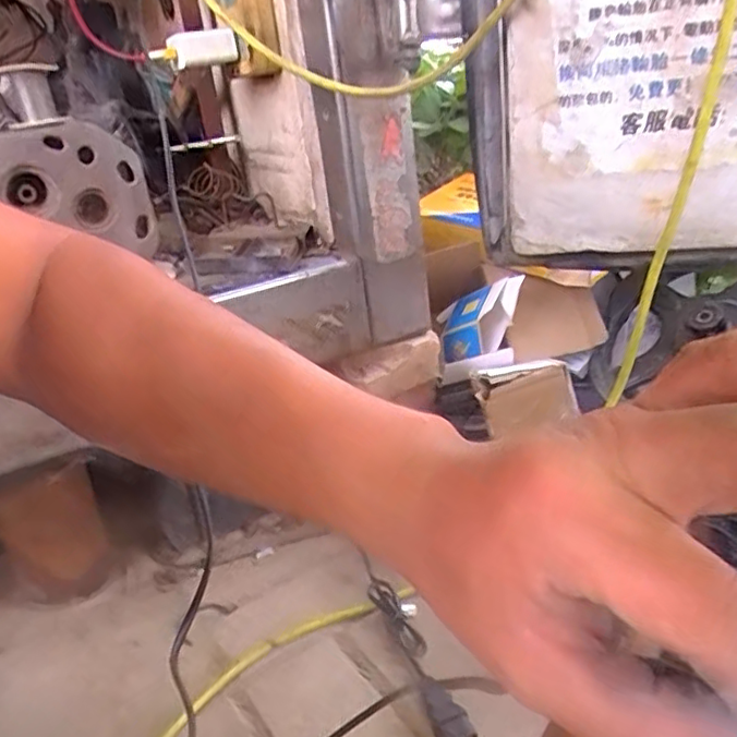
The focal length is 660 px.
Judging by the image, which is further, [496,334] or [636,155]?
[496,334]

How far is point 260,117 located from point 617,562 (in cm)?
72.6

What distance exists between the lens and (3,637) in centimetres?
67.1

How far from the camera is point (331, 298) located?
0.68m

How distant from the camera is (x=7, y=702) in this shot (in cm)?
59.7

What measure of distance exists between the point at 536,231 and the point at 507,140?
0.243 feet

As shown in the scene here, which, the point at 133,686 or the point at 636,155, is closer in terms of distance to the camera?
the point at 636,155

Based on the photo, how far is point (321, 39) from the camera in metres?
0.60

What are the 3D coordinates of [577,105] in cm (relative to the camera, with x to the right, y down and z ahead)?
(15.2, -19.1, 47.7)

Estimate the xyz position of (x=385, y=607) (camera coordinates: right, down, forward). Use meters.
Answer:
(0.016, 0.229, 0.630)

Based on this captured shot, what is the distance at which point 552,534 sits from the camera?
15.2cm

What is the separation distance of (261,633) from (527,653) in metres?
0.53

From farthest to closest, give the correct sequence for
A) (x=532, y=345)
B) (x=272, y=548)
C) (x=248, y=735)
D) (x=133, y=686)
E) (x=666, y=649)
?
(x=532, y=345), (x=272, y=548), (x=133, y=686), (x=248, y=735), (x=666, y=649)

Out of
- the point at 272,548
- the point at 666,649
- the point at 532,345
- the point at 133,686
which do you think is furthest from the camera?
the point at 532,345

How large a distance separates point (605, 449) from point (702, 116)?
0.38 meters

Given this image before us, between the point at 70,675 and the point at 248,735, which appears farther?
the point at 70,675

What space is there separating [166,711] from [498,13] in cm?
62.4

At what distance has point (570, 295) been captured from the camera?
0.79 metres

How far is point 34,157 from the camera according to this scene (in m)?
0.58

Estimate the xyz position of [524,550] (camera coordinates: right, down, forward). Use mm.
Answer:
(37, 43, 154)

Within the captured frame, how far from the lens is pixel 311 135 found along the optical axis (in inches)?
26.52

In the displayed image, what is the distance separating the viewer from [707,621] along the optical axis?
0.14 metres

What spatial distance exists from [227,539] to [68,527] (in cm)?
18.4
